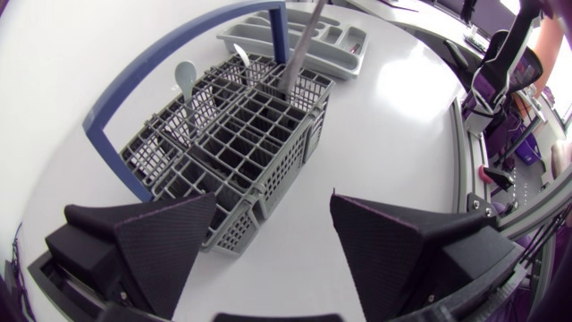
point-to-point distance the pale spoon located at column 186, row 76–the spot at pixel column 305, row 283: 26.9 centimetres
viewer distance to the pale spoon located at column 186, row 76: 18.5 centimetres
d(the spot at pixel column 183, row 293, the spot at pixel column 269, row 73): 29.8 centimetres
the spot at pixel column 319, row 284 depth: 19.9 centimetres
